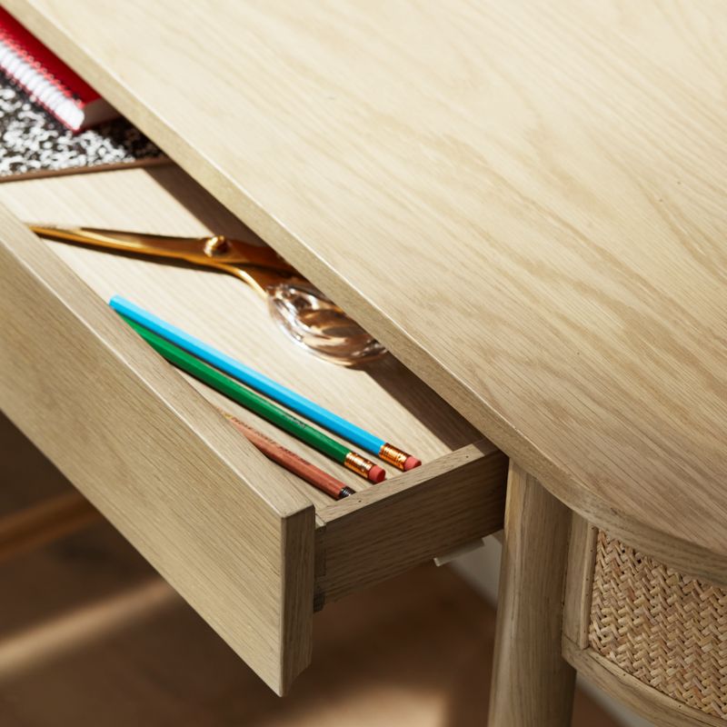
| nearer the camera, the gold scissors at <257, 273> or point <522, 581> | Point <522, 581> |
| Distance (point <131, 354>, the blue colored pencil at <264, 385>) | 0.09 m |
| the blue colored pencil at <264, 385> camera distance | 1.06 m |
| the wooden pencil at <261, 406> z-depth | 1.05 m |
| distance camera to point <501, 491> | 1.00 m |
| depth to point <461, 175> | 1.07 m |
